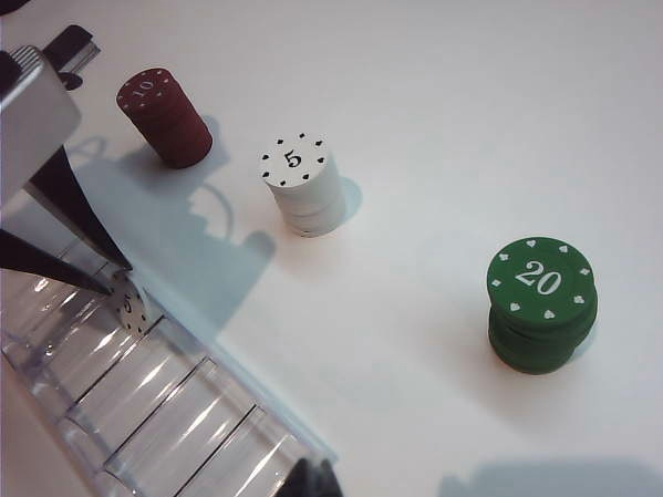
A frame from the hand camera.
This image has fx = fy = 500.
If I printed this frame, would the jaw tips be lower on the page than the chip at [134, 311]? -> Yes.
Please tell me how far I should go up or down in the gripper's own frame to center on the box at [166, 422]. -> In gripper coordinates, the vertical correction needed to align with the box at [166, 422] is 12.3 cm down.
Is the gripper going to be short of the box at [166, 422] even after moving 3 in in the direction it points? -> yes
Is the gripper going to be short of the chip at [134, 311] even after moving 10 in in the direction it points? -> no
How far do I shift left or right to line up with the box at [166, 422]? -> Estimate: 9.3 cm to the left.
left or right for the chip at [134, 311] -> Left, no doubt.
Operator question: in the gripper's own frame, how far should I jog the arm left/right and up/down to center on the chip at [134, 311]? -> Move the gripper 12.2 cm to the left and 9.0 cm down.
